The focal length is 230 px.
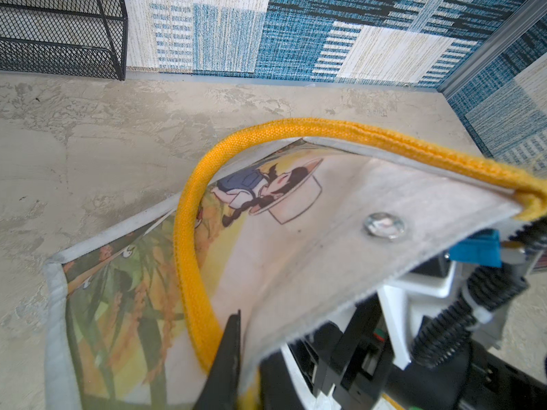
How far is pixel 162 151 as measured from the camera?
34.9 centimetres

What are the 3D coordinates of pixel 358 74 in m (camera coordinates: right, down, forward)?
(0.208, -0.306, 0.587)

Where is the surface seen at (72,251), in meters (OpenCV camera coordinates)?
(-0.243, 0.053, 0.256)

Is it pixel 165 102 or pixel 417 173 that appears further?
pixel 165 102

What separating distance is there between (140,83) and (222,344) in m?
0.46

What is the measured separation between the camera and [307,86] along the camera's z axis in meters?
0.52

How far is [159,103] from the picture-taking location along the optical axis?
383 mm

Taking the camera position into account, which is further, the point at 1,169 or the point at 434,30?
the point at 434,30

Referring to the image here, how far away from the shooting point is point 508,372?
15.2 centimetres

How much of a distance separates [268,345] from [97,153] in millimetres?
375

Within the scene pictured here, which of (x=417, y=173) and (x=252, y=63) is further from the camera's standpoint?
(x=252, y=63)

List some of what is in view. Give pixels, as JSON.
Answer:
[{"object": "yellow handle", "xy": [325, 131]}]

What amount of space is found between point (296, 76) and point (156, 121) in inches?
13.29

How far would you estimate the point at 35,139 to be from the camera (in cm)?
29.8

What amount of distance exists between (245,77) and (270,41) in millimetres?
81

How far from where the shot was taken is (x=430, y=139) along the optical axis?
567 mm

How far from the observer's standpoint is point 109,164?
0.32m

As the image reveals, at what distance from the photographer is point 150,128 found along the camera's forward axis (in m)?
0.36
